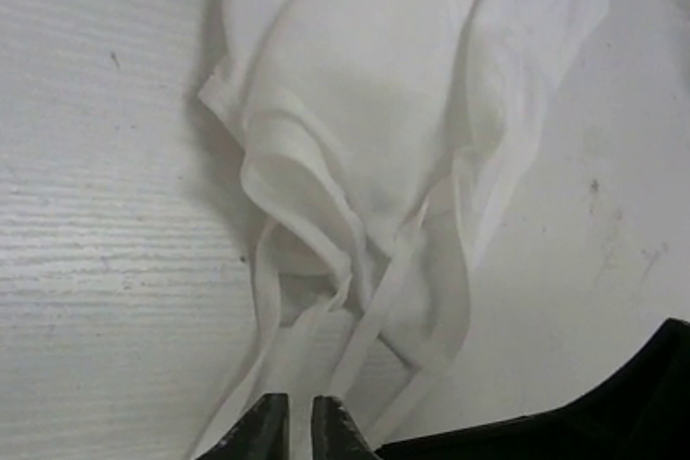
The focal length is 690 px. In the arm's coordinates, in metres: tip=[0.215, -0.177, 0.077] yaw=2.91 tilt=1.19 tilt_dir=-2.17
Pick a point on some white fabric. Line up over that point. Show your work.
White fabric: pixel (404, 35)
Spot straight below the gripper: (144, 422)
Offset right in the image ~ 0.116 m
Offset up in the image ~ 0.172 m
Image right, in the arm's axes = (cos(yaw), sin(yaw)) = (cos(2.91), sin(2.91)) = (-0.973, 0.230)
Image up, in the arm's axes = (-sin(yaw), cos(yaw)) = (-0.230, -0.973)
Move = offset right * image right + offset up * image up = 0.116 * (-0.973, 0.230) + 0.172 * (-0.230, -0.973) = (-0.152, -0.141) m
New position = tip + move = (0.215, -0.177) + (-0.152, -0.141) = (0.063, -0.318) m
Distance to move = sqrt((-0.152)**2 + (-0.141)**2) = 0.207 m
Already lined up (within 0.02 m)? 0.207 >= 0.02, so no
